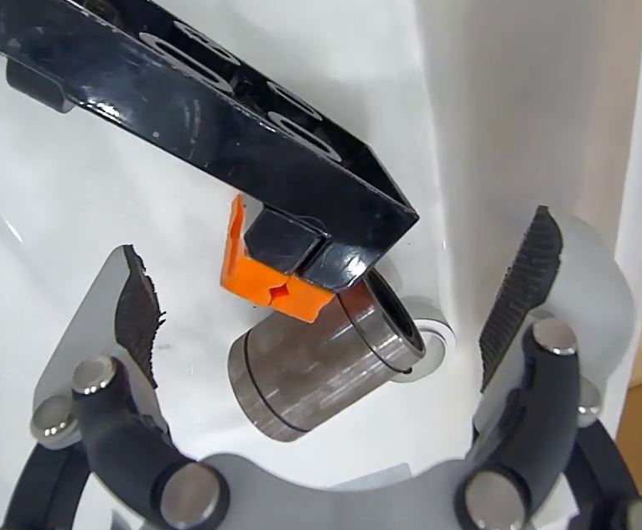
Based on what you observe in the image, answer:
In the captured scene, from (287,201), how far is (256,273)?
0.083ft

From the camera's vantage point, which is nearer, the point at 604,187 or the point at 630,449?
the point at 604,187

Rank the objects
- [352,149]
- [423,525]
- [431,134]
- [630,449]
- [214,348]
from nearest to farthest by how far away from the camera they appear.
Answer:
1. [423,525]
2. [352,149]
3. [431,134]
4. [214,348]
5. [630,449]

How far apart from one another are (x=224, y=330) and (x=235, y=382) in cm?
3.9

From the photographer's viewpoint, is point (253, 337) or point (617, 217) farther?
point (253, 337)

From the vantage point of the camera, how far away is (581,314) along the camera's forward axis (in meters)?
0.082

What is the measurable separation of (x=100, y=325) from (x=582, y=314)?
106mm

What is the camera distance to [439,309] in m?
0.215

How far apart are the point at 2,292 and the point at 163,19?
138 millimetres

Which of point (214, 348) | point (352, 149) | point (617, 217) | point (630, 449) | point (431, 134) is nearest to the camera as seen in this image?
point (617, 217)

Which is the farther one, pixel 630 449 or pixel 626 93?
pixel 630 449

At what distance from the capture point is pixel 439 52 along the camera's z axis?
0.452 feet

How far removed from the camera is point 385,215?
10.6cm

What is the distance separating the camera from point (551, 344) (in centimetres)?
7.6

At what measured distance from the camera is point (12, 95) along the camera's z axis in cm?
13.3

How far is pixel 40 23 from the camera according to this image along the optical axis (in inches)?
3.01

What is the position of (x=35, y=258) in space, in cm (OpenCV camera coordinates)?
(-11.7, -0.3, 17.0)

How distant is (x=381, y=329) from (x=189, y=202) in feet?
0.297

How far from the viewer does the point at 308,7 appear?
0.127 m

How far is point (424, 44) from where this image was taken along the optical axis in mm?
137

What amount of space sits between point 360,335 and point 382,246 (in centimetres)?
5.2

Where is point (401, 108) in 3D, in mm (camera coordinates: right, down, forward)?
(30, -61, 150)

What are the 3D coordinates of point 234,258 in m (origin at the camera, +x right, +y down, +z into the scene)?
(-0.025, -0.002, 0.118)
